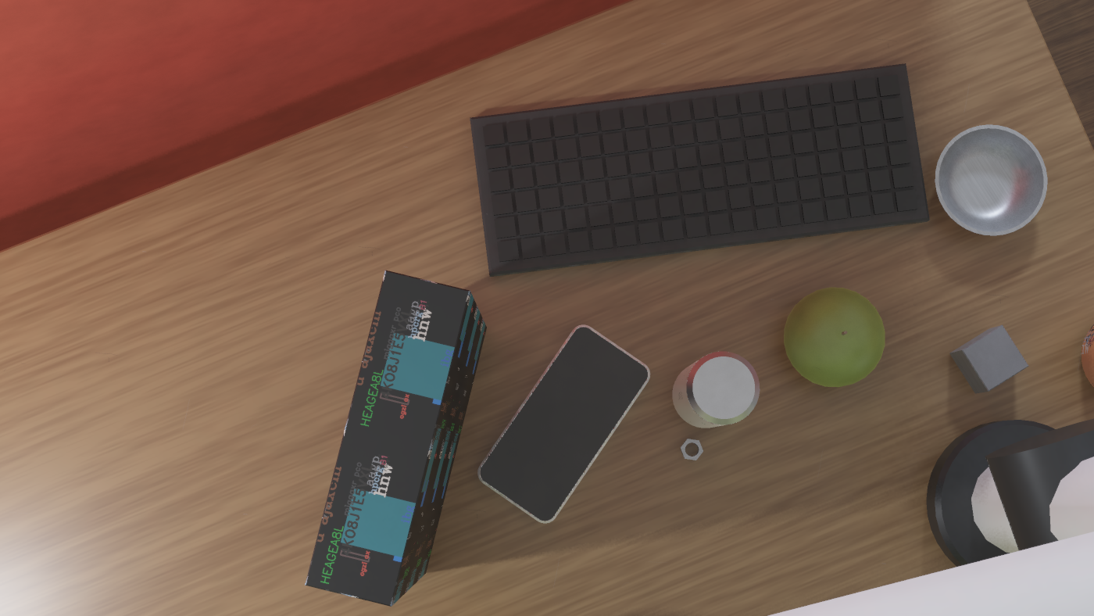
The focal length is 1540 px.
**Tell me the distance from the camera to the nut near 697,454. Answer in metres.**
1.23

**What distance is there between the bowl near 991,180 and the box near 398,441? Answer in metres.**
0.57

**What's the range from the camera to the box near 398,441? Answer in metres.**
0.96

